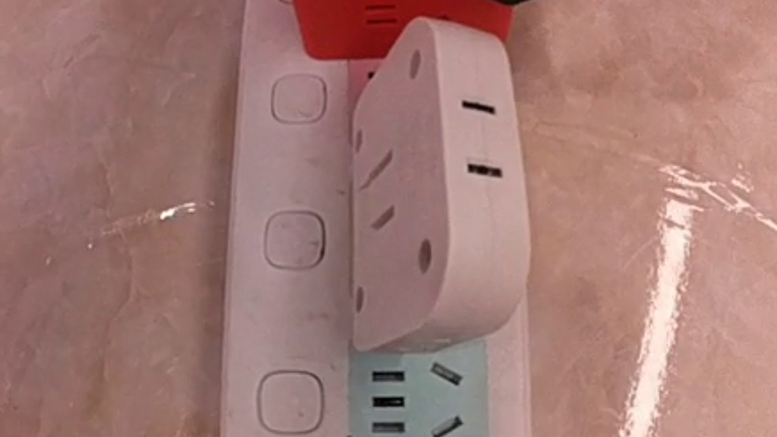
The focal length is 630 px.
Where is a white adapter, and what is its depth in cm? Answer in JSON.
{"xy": [442, 234], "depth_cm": 10.2}
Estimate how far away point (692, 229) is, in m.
0.181
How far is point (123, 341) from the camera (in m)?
0.191
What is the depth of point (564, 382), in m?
0.172
